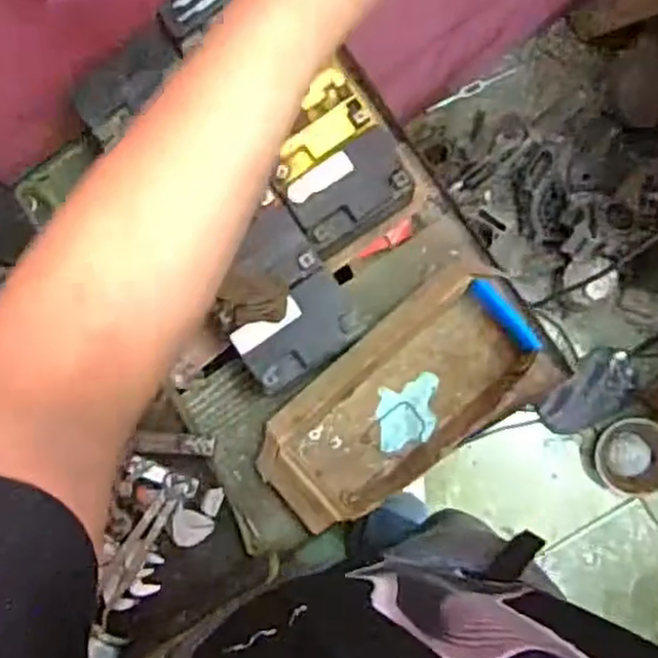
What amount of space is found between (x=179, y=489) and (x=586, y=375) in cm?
93.2

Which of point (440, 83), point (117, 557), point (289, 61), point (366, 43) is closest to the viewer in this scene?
point (289, 61)

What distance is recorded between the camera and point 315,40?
31.4cm

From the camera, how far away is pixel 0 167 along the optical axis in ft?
2.44

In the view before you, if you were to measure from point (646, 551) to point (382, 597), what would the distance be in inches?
44.39

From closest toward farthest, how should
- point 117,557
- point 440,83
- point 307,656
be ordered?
point 117,557 → point 307,656 → point 440,83

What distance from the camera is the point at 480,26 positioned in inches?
53.57

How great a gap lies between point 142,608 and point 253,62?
60.9 cm

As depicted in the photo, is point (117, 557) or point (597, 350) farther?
point (597, 350)

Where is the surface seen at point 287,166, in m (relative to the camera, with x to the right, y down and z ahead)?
(-0.039, -0.151, 0.708)

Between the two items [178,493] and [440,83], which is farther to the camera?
[440,83]

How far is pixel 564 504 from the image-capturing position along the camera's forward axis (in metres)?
1.44

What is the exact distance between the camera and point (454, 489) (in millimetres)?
1474

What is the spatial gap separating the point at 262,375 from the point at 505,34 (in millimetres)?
1040

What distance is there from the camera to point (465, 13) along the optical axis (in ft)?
3.90

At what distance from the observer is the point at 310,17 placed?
30.9 centimetres

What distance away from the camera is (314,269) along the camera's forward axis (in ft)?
2.25

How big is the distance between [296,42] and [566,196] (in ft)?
3.96

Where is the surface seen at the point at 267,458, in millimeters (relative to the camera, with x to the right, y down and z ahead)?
(-61, 127, 730)

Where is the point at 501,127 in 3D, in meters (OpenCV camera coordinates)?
(0.332, -0.388, 1.493)

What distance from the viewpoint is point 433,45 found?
1228mm

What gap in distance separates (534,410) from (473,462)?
157mm
